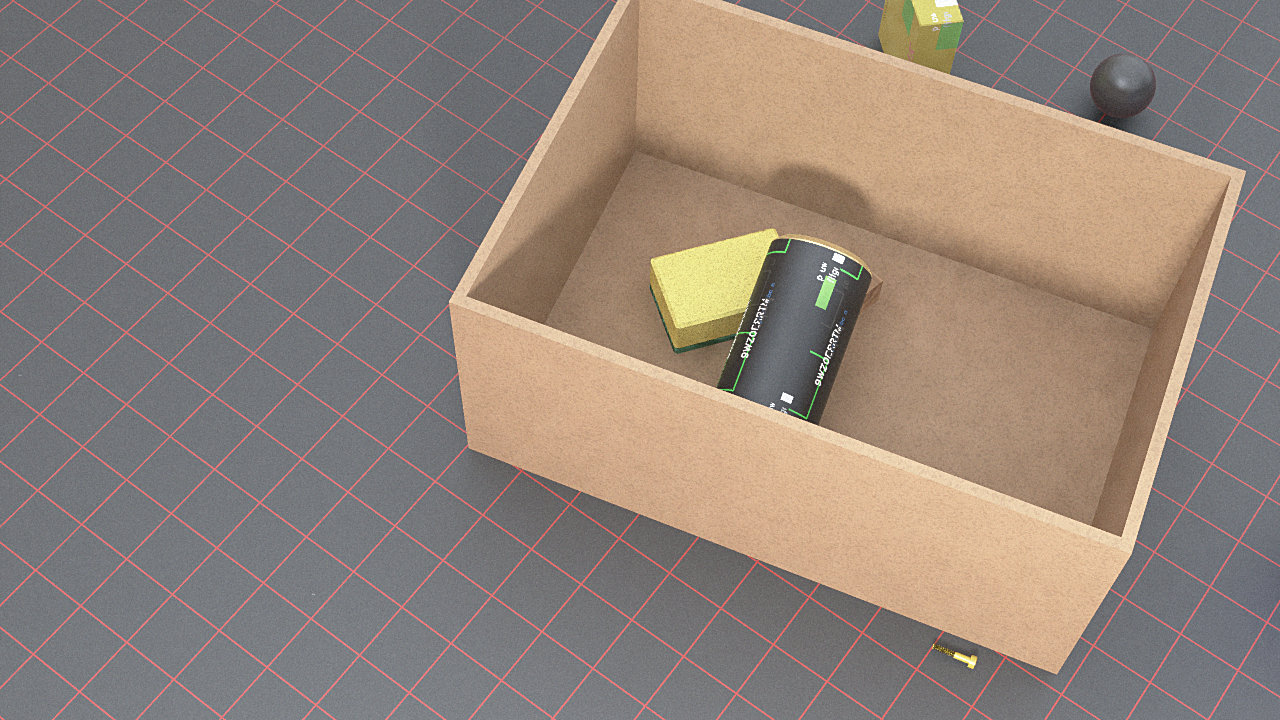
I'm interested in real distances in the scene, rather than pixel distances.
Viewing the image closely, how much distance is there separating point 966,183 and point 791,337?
161 mm

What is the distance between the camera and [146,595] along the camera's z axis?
41.62 inches

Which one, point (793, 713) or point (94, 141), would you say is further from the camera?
point (94, 141)

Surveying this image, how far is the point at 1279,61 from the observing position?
128.4 centimetres

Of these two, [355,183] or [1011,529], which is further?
[355,183]

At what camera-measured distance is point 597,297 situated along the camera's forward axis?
3.827 feet

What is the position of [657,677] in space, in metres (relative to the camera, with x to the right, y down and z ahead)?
(0.010, 0.185, 1.037)

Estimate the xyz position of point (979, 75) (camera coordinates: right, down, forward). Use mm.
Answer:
(242, -203, 1272)

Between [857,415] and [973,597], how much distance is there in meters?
0.164

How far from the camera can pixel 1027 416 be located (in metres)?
1.127

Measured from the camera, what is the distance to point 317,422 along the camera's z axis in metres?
1.119

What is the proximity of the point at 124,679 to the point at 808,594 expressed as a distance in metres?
0.403

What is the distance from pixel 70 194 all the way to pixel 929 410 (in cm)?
59.0

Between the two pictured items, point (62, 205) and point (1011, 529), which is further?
point (62, 205)

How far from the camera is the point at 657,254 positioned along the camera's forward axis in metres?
1.184

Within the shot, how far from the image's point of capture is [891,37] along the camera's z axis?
1.253 meters

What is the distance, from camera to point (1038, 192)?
1.096 meters
